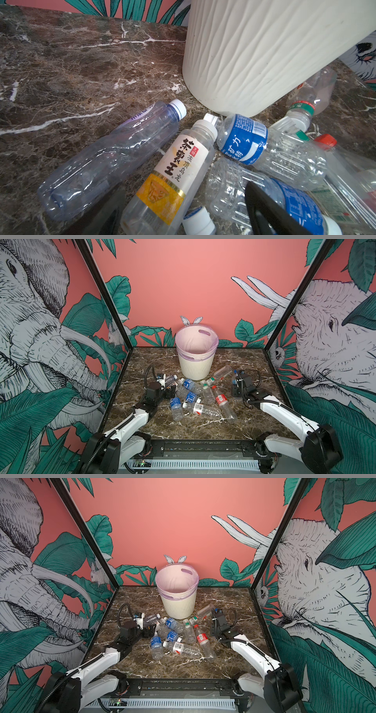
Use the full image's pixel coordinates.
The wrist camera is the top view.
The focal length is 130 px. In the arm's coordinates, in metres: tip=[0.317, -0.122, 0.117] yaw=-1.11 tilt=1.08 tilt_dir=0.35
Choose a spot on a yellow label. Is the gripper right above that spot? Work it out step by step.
Yellow label: at (161, 198)
Where the gripper would land: (173, 196)
Error right in the picture ~ -0.011 m
Error up in the picture ~ -0.001 m
Picture right, in the arm's axes = (cos(yaw), sin(yaw)) = (cos(-1.11), sin(-1.11)) = (0.445, -0.896)
Picture up, in the arm's axes = (-sin(yaw), cos(yaw)) = (0.896, 0.445)
Move = error right * picture right + error up * picture up = -0.011 * (0.445, -0.896) + (-0.001) * (0.896, 0.445) = (-0.006, 0.009) m
Goal = tip + move = (0.317, -0.122) + (-0.006, 0.009) = (0.311, -0.113) m
Length of the move = sqrt((-0.006)**2 + 0.009**2) = 0.011 m
Lined up (within 0.02 m)? 0.011 < 0.02, so yes
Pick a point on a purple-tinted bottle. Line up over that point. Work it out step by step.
Purple-tinted bottle: at (114, 154)
Where the gripper would land: (173, 196)
Error right in the picture ~ -0.067 m
Error up in the picture ~ 0.039 m
Picture right, in the arm's axes = (cos(yaw), sin(yaw)) = (cos(-1.11), sin(-1.11)) = (0.445, -0.896)
Picture up, in the arm's axes = (-sin(yaw), cos(yaw)) = (0.896, 0.445)
Move = error right * picture right + error up * picture up = -0.067 * (0.445, -0.896) + 0.039 * (0.896, 0.445) = (0.005, 0.077) m
Goal = tip + move = (0.317, -0.122) + (0.005, 0.077) = (0.322, -0.045) m
Length of the move = sqrt(0.005**2 + 0.077**2) = 0.077 m
Already lined up (within 0.02 m)? 0.077 >= 0.02, so no
